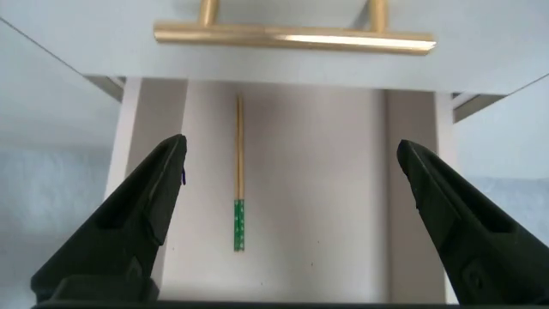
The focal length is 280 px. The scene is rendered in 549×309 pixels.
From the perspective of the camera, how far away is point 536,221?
0.73 metres

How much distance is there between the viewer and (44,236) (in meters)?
0.79

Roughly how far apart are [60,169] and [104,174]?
0.14 metres

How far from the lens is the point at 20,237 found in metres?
0.79

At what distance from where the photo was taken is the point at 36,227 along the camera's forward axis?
794mm

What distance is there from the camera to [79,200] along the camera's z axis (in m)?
0.80

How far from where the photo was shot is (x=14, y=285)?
0.77m

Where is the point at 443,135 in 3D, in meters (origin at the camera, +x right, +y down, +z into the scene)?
(0.157, -0.016, 0.257)

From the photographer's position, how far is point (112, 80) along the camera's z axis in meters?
0.26

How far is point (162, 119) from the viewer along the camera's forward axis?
0.31 metres

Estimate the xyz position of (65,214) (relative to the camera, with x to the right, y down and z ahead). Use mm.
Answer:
(-592, 175, 796)

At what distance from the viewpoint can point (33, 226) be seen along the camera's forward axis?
0.80m

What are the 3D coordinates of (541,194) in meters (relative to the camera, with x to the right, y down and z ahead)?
(0.709, 0.110, 0.733)
